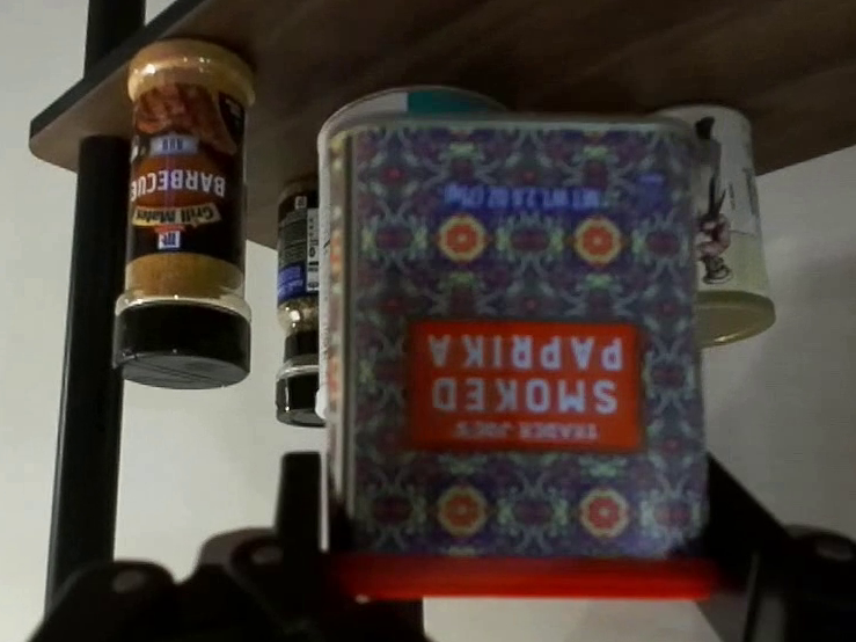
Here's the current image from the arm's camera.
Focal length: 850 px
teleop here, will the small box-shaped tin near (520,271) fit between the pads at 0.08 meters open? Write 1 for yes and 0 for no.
1
